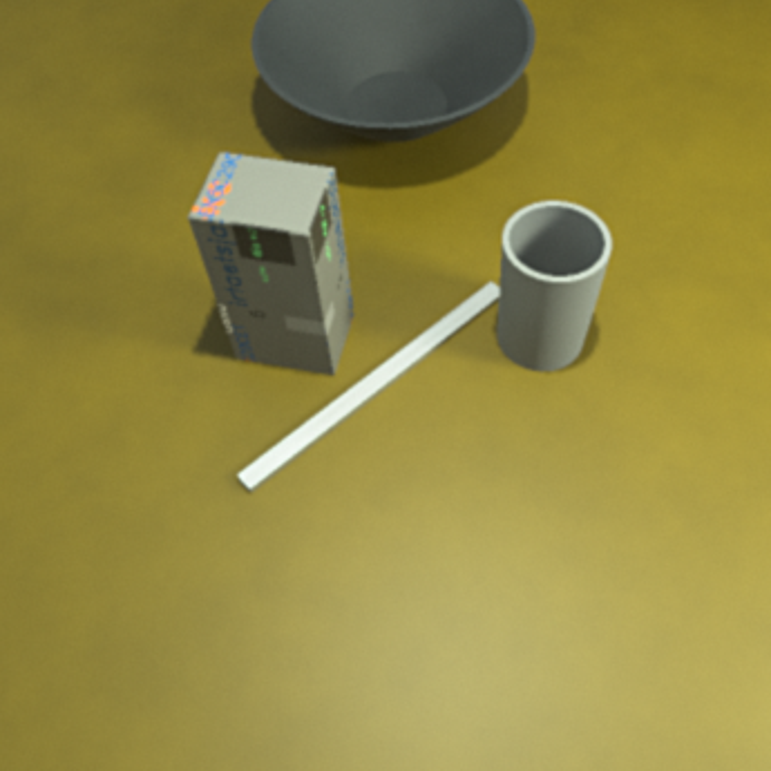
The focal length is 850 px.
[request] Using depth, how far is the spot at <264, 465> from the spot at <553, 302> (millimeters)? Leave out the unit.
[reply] 166
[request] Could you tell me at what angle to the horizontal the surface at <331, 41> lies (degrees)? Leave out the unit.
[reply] 45
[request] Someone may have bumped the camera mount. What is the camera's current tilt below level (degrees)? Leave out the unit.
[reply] 56
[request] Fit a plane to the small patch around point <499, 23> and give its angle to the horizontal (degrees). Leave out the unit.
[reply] 49
